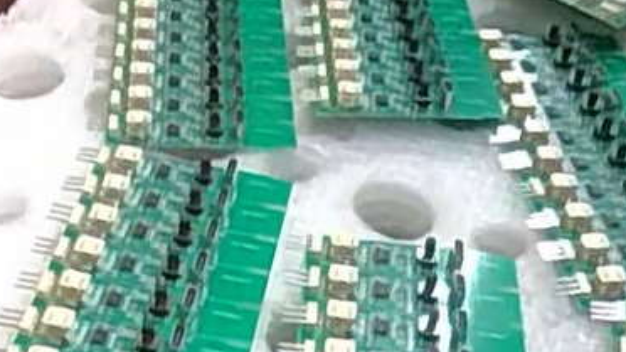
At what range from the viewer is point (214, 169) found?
34.2 centimetres

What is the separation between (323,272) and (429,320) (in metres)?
0.033

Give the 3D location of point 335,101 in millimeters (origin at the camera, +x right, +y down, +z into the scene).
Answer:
(7, -24, 365)

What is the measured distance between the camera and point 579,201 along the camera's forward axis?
34.1cm

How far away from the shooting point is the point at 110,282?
30.4 centimetres

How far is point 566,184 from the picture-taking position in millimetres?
347

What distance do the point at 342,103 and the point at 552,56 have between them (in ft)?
0.302

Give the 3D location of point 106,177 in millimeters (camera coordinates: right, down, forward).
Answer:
(-64, 1, 334)

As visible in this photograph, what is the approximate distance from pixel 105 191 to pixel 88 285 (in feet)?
0.128

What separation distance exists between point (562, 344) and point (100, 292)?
131 mm

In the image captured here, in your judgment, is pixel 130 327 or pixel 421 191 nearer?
pixel 130 327

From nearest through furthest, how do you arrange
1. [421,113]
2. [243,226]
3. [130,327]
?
1. [130,327]
2. [243,226]
3. [421,113]

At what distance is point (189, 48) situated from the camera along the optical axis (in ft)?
1.300

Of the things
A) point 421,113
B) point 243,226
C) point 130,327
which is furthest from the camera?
point 421,113

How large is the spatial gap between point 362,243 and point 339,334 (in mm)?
40

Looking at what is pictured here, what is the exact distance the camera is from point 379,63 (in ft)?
1.274

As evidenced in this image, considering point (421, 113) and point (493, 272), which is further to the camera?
point (421, 113)

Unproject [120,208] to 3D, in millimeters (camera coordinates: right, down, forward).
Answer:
(-58, 10, 327)

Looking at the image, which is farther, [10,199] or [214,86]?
[214,86]

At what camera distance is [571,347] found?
303 mm

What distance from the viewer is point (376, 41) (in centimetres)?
40.2

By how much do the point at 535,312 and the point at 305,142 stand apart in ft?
0.320

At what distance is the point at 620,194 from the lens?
35.0 centimetres
